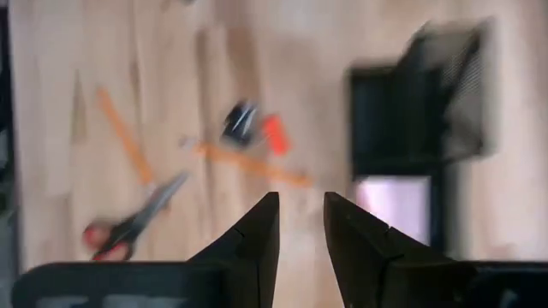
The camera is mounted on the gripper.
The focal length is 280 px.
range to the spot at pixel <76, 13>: 41.7 cm.
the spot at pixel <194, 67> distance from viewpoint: 37.5 cm.
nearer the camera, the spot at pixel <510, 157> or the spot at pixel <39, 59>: The spot at pixel <510, 157>.
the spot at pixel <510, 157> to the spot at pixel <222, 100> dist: 33.9 cm.
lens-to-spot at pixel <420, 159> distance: 30.8 cm.
